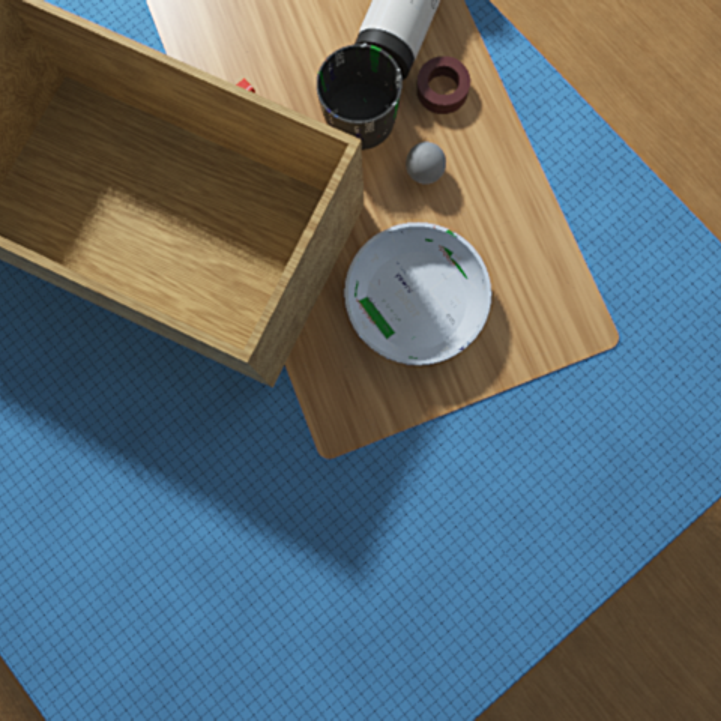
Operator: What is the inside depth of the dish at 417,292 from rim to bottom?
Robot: approx. 2.9 centimeters
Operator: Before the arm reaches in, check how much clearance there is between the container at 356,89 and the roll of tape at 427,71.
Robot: approx. 2.6 centimeters
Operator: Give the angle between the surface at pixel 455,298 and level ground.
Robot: approx. 0°
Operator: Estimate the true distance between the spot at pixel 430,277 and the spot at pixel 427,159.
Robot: approx. 11.1 centimeters
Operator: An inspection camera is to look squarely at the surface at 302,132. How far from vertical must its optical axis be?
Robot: approx. 90°
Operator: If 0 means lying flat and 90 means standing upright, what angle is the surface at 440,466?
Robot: approx. 0°
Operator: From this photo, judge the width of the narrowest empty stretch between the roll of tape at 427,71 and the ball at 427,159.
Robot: approx. 4.4 centimeters
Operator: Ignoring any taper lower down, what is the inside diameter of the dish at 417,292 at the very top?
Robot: approx. 12.9 centimeters
